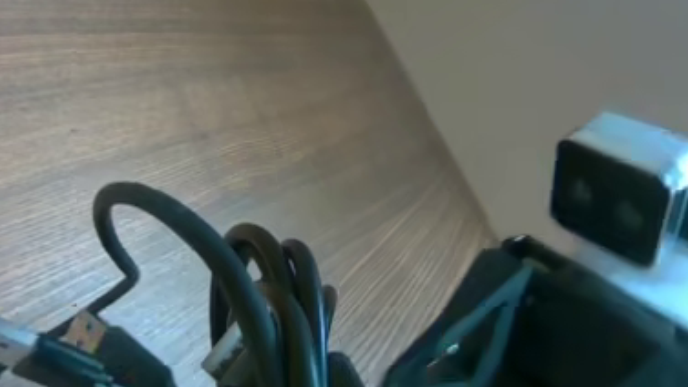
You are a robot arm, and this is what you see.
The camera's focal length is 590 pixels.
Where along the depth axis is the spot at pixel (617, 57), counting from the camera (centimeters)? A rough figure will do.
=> 85 centimeters
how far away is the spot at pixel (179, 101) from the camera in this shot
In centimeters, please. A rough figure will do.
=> 47 centimeters
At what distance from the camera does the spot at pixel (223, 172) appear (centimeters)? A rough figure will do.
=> 48 centimeters
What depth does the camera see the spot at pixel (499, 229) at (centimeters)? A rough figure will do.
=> 98 centimeters
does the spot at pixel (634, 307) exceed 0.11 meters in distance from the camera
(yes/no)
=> yes
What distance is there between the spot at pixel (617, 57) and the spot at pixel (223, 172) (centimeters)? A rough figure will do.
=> 64 centimeters
